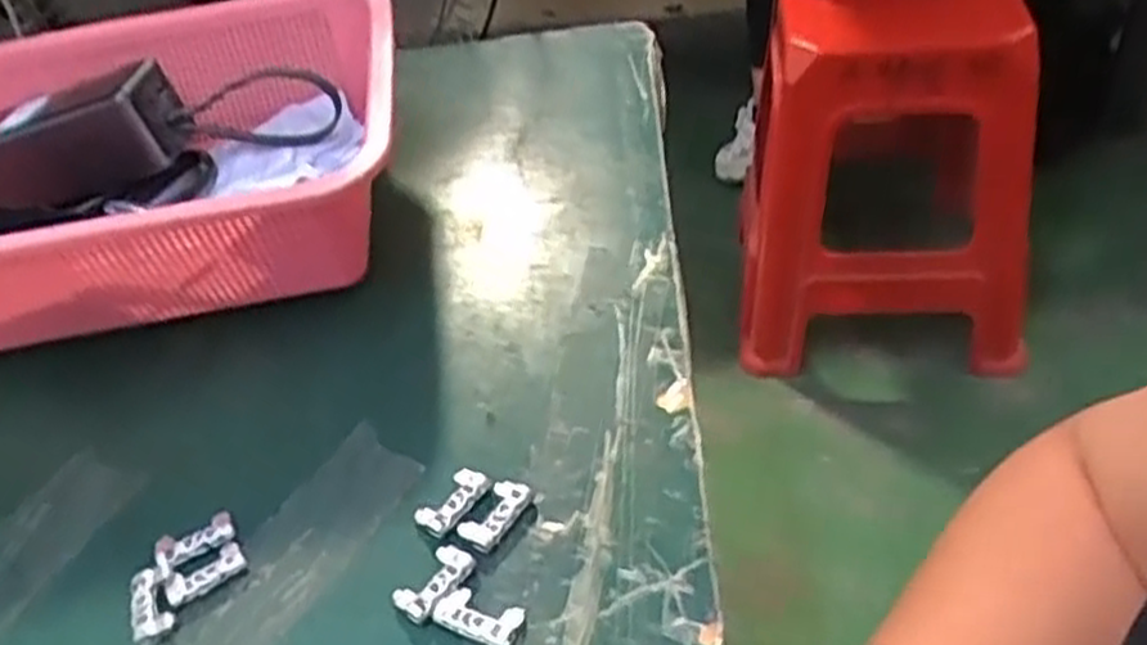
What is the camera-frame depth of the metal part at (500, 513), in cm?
38.1
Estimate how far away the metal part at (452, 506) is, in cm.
38.9
